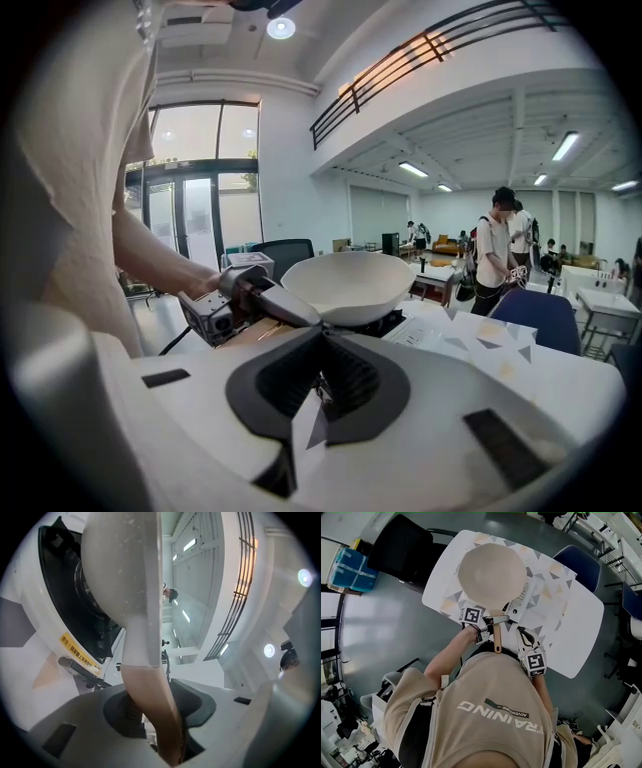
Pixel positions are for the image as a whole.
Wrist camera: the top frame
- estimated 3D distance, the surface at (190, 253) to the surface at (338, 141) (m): 3.7
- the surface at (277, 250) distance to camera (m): 1.1
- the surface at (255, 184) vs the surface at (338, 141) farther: surface at (255, 184)
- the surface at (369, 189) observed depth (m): 4.6
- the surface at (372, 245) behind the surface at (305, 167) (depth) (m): 1.2
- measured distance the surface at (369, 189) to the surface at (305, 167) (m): 2.3
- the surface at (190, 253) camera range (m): 2.6
